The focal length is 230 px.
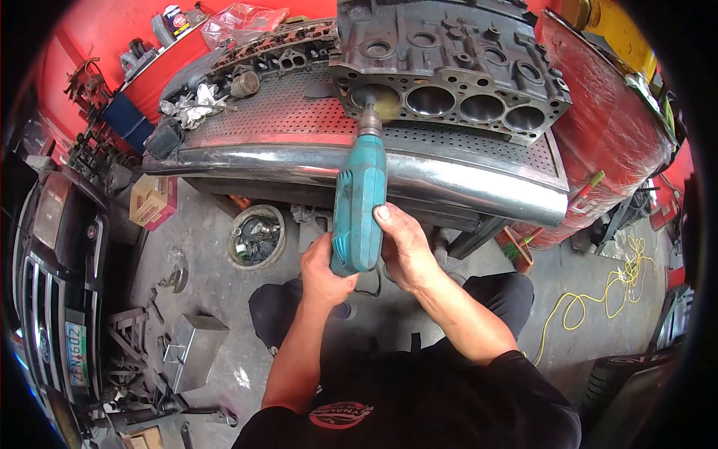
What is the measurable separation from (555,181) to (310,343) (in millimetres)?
513

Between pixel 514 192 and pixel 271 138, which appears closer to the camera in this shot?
pixel 514 192

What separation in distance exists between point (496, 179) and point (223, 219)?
1257 millimetres

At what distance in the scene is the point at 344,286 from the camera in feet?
1.02

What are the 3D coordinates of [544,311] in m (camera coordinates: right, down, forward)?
(0.865, 0.353, 0.712)

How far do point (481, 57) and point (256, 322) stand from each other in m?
0.61

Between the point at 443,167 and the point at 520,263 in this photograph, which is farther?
the point at 520,263

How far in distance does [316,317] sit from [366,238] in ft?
0.52

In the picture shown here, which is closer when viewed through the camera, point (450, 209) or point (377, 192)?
point (377, 192)

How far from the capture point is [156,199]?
1022mm

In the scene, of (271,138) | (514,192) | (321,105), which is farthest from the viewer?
(321,105)

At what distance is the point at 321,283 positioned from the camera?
306mm

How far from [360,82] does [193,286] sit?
1234 millimetres

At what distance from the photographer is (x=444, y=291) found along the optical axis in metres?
0.28

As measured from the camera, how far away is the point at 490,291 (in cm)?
45.2

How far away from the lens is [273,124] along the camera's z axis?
0.44 metres

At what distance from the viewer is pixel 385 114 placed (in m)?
0.32

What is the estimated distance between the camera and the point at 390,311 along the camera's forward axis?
88.3cm

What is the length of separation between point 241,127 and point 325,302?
42.9 cm

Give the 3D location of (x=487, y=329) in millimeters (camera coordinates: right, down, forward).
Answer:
(206, 147, 282)

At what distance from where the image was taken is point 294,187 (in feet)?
2.17

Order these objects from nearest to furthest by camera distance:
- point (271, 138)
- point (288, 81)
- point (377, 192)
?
point (377, 192)
point (271, 138)
point (288, 81)

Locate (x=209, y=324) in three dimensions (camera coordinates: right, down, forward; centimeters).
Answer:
(-63.1, 41.0, 82.1)
